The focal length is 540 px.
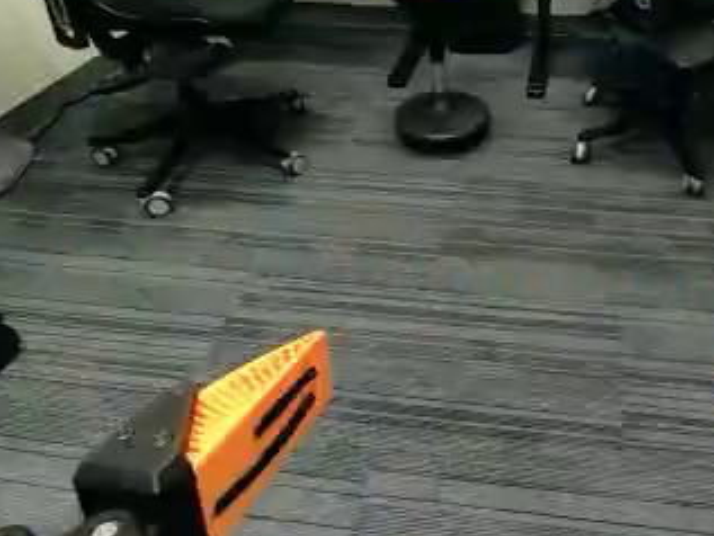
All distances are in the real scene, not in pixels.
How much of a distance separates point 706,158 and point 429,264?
3.223 ft

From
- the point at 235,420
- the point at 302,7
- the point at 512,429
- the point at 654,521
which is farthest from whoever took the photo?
the point at 302,7

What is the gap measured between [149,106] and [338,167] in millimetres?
874

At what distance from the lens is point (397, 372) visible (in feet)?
3.91

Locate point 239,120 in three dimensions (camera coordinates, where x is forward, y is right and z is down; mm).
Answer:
(1965, -377, -506)

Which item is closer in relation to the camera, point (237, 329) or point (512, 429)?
point (512, 429)

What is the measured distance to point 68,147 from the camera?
6.894 ft

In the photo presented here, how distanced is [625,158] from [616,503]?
1.09 m

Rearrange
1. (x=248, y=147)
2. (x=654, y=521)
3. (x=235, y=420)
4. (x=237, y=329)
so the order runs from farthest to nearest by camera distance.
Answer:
(x=248, y=147) → (x=237, y=329) → (x=654, y=521) → (x=235, y=420)

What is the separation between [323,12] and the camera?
265.3cm

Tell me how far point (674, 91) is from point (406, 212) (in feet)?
3.25

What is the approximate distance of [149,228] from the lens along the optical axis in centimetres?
170.8

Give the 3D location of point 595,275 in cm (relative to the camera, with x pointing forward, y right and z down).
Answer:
(125.7, 58.8, 2.3)

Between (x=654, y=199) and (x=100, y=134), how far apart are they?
187.6cm

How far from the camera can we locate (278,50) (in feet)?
8.24

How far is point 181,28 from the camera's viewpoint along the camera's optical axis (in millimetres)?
1427

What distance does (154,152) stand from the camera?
6.571 ft

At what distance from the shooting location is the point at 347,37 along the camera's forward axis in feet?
8.33

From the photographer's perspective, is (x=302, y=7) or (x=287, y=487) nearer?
(x=287, y=487)

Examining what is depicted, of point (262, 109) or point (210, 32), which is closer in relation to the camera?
point (210, 32)

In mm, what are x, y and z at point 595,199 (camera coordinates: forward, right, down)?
(1458, 688, -201)

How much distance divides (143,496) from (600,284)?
1272mm

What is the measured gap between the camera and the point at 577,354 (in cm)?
111.5
